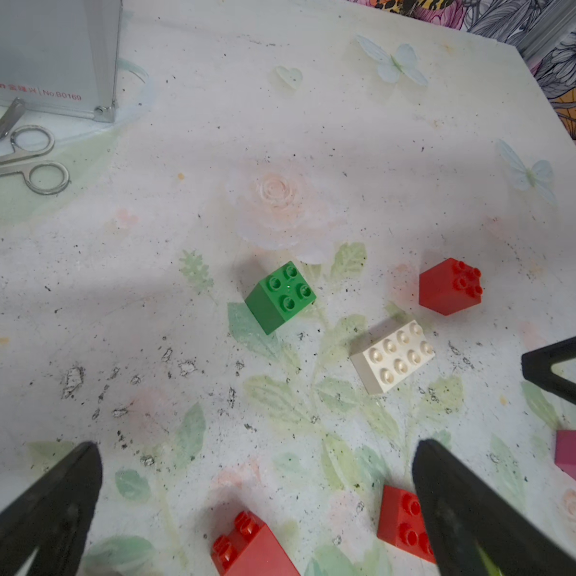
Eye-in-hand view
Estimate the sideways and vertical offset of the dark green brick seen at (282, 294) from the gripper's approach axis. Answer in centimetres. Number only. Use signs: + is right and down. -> [1.5, 2.2]
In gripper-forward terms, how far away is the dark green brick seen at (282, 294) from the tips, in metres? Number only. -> 0.132
